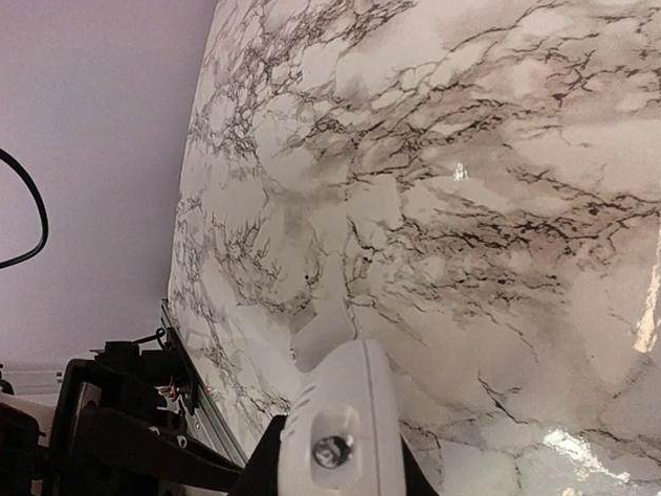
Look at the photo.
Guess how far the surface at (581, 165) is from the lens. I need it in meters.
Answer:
Close to 0.103 meters.
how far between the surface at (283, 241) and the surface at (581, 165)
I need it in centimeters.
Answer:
Somewhere around 21.3 centimeters.
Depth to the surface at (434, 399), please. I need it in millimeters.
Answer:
Estimated at 150 millimeters.
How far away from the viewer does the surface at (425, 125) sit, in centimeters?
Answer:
Depth: 16.4 centimeters.
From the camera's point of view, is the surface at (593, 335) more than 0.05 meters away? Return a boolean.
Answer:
True
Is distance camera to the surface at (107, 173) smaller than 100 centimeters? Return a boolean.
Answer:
True
